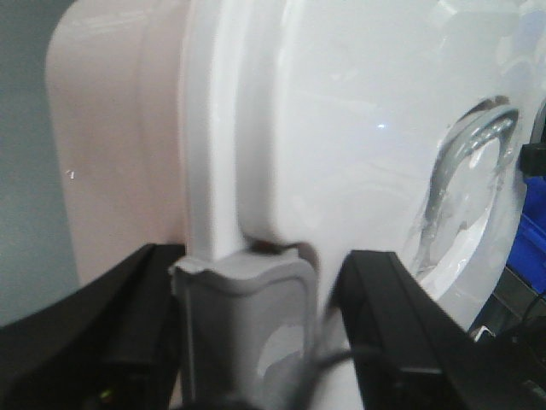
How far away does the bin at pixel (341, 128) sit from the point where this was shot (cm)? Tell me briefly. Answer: About 10.2 cm.
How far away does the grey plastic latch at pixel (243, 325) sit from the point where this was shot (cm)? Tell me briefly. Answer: About 8.6 cm.
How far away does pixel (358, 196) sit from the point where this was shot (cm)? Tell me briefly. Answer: About 11.7 cm.
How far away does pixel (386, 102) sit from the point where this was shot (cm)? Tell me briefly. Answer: About 11.3 cm.
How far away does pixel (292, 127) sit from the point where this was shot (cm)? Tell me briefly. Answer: About 8.8 cm.
